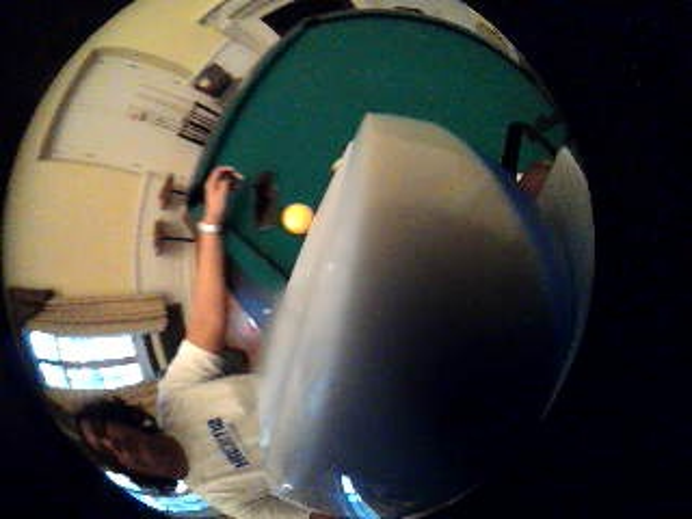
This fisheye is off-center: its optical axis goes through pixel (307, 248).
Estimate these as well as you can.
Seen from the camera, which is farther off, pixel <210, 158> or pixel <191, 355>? pixel <210, 158>
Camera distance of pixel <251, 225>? approximately 42.9 centimeters
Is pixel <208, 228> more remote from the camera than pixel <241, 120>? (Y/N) N
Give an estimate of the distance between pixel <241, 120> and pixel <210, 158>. approximately 19.7 centimeters
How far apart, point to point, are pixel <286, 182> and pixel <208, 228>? approximately 22.5 centimeters
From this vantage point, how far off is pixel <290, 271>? approximately 35.6 centimeters
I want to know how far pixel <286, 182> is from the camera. approximately 37.4 centimeters
